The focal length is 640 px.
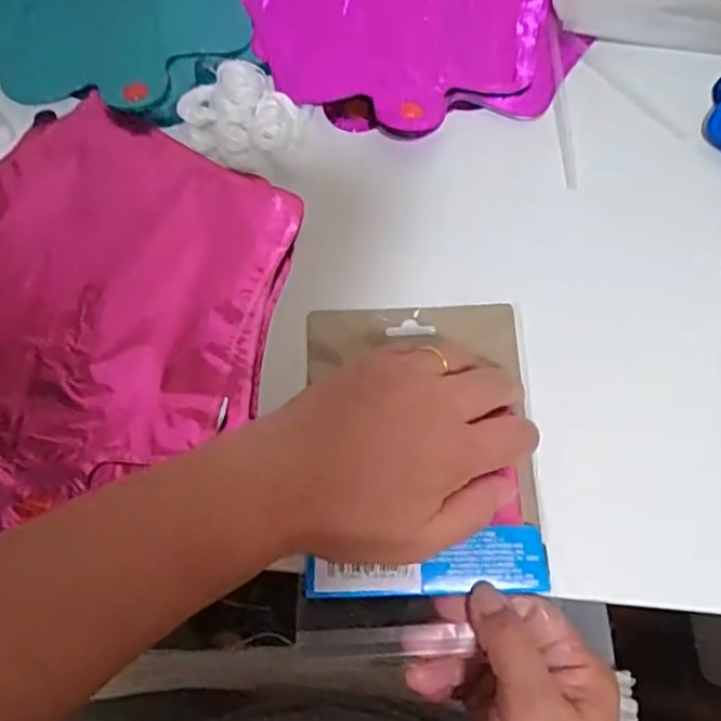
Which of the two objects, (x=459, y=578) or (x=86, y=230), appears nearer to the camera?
(x=459, y=578)

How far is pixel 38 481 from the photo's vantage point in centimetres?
31.4

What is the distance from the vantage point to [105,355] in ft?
1.126

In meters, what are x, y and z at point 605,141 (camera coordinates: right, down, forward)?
(0.154, -0.138, 0.402)

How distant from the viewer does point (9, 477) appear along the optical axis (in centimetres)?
31.7

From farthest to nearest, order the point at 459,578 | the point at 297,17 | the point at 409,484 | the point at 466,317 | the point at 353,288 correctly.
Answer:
the point at 297,17, the point at 353,288, the point at 466,317, the point at 459,578, the point at 409,484

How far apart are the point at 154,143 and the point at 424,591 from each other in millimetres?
308

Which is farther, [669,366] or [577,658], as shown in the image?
[669,366]

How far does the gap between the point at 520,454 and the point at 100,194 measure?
0.290m

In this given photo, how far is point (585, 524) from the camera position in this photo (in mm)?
409

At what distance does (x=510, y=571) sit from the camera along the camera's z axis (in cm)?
29.7

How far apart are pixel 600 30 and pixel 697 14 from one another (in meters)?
0.068

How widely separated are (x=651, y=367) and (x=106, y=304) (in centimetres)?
33.2

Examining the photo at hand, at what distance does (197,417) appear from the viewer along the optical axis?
1.082 ft

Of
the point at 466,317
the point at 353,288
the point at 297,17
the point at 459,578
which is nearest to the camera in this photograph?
the point at 459,578

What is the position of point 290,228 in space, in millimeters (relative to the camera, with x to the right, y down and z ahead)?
(-41, -77, 375)

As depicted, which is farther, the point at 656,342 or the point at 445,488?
the point at 656,342

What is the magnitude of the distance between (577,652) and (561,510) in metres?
0.146

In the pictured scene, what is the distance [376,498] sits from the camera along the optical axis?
0.250 meters

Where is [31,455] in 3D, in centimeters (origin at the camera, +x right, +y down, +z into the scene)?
(-16.4, 4.7, 31.9)

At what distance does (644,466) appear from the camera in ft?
1.328

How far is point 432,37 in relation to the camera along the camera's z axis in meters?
0.422

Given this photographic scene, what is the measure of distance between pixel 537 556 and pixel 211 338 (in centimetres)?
19.9
